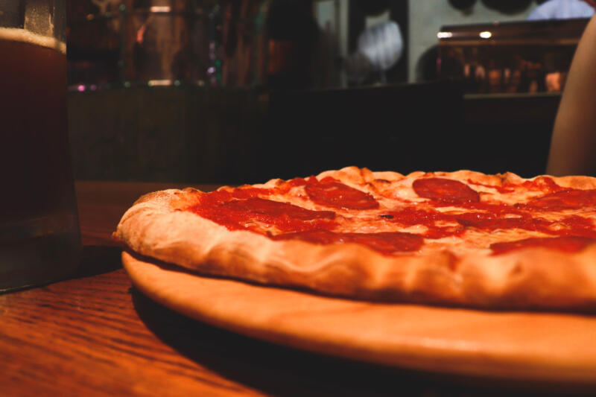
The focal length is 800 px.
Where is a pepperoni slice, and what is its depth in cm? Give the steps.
Location: (361, 238)
Edges: (272, 237), (422, 243)
Apparent span = sqrt((422 - 272)^2 + (243 - 237)^2) = 150 px
Actual span ≈ 6.3 cm
Depth = focal length * actual span / apparent span = 800 * 6.3 / 150 = 33.6 cm
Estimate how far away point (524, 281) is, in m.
0.267
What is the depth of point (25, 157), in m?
0.345
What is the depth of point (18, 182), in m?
0.342
